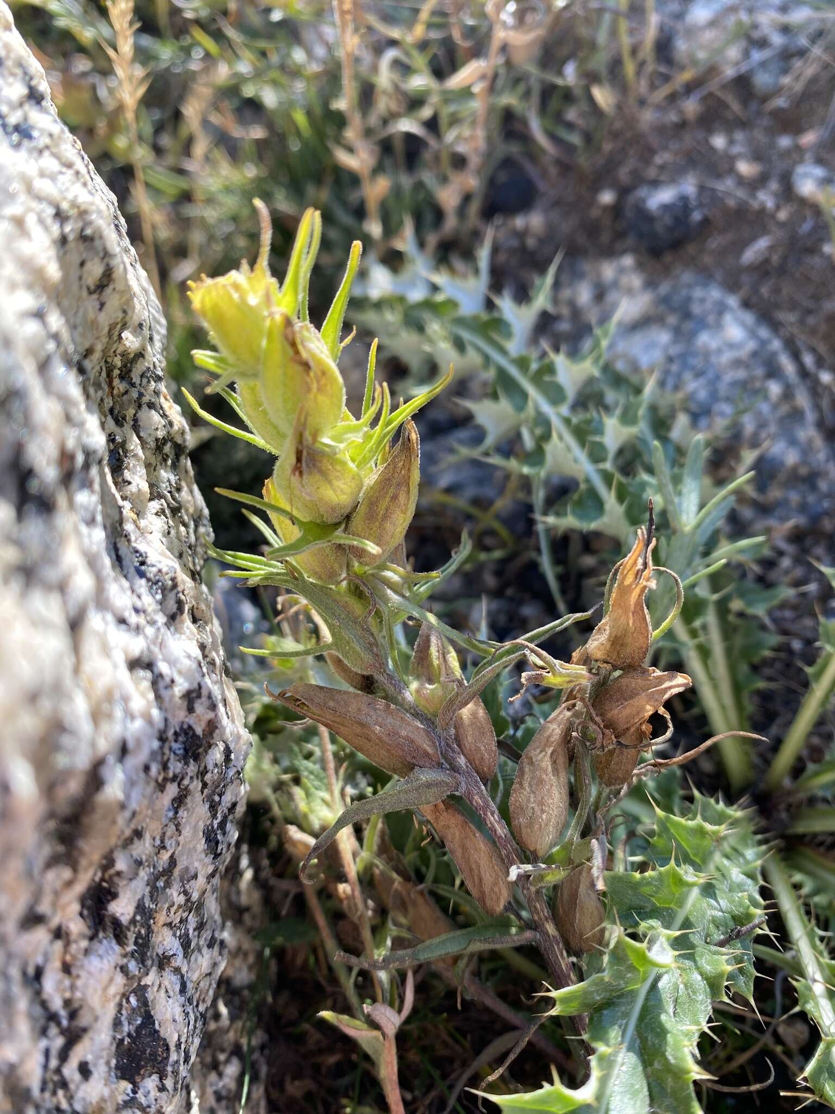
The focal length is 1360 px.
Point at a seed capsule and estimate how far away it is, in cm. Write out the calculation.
Location: (366, 725)
Edges: (286, 688), (440, 762)
Apparent span = √((440 - 286)² + (762 - 688)²) = 171 px
Actual span ≈ 1.9 cm
Depth = focal length × actual span / apparent span = 1360 × 1.9 / 171 = 15.1 cm
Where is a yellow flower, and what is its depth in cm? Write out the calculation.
Location: (237, 314)
Edges: (232, 271), (245, 378)
Apparent span = √((245 - 232)² + (378 - 271)²) = 108 px
Actual span ≈ 1.0 cm
Depth = focal length × actual span / apparent span = 1360 × 1.0 / 108 = 12.6 cm
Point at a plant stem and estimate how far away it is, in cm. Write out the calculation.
Location: (350, 860)
Edges: (318, 724), (379, 1001)
Apparent span = √((379 - 318)² + (1001 - 724)²) = 284 px
Actual span ≈ 3.5 cm
Depth = focal length × actual span / apparent span = 1360 × 3.5 / 284 = 16.8 cm
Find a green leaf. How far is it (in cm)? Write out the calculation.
Location: (459, 944)
Edges: (341, 957), (523, 928)
Apparent span = √((523 - 341)² + (957 - 928)²) = 184 px
Actual span ≈ 2.1 cm
Depth = focal length × actual span / apparent span = 1360 × 2.1 / 184 = 15.5 cm
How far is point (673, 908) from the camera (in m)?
0.17
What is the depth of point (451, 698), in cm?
15.1
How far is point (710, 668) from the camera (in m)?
0.22
